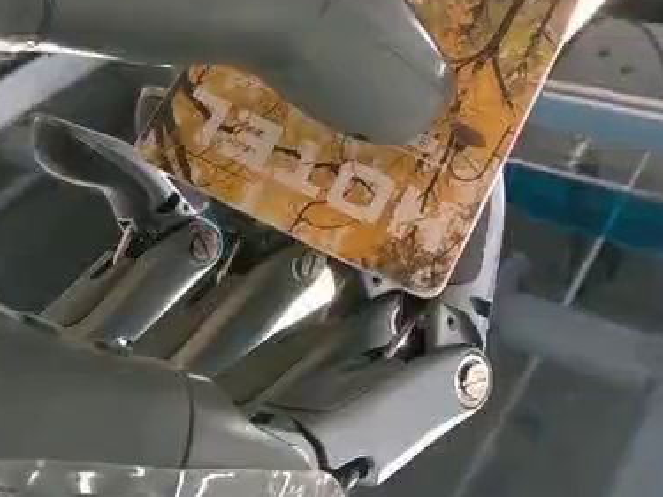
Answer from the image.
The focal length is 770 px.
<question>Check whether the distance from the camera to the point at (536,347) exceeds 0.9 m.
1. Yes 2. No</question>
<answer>1</answer>
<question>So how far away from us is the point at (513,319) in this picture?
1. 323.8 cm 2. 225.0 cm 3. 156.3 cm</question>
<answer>2</answer>
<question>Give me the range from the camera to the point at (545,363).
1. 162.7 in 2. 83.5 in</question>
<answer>2</answer>
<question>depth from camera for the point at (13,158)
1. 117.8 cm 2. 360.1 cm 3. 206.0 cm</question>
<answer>2</answer>
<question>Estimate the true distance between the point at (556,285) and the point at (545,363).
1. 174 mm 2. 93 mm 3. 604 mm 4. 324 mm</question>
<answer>4</answer>
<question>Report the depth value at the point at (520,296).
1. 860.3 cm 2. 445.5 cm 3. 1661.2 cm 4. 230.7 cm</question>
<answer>4</answer>
